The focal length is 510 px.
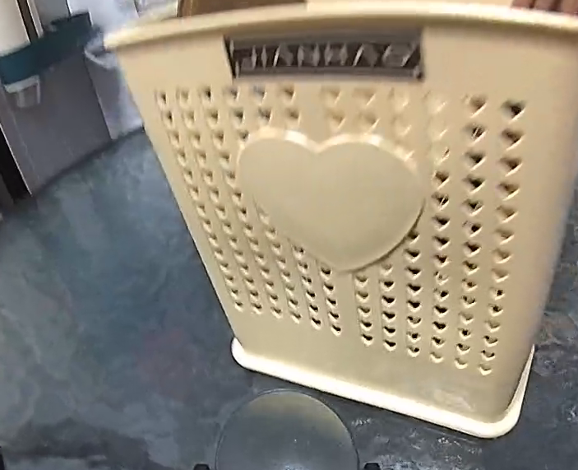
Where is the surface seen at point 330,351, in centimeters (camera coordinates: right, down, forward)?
(1.7, 4.6, 19.7)

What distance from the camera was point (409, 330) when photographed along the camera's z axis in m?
0.168

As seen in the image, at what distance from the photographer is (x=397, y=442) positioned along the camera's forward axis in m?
0.185

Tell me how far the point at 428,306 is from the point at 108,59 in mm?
840

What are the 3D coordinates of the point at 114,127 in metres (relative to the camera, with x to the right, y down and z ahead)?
(-0.359, -0.237, 1.009)

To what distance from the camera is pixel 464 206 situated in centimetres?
12.8

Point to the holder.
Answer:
[367, 211]

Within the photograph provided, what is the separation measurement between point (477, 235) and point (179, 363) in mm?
166

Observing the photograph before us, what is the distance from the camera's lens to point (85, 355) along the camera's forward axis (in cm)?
26.0

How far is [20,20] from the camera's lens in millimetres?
670

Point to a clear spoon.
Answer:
(286,465)

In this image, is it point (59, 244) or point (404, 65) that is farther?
point (59, 244)

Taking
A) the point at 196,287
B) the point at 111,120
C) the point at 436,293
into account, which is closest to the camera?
the point at 436,293

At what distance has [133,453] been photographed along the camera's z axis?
0.202 metres

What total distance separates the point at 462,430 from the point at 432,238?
0.292ft

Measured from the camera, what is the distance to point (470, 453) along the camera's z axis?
0.174 meters

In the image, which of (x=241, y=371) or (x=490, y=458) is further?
(x=241, y=371)

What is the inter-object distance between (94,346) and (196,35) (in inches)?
7.71

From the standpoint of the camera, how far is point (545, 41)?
9.2 centimetres
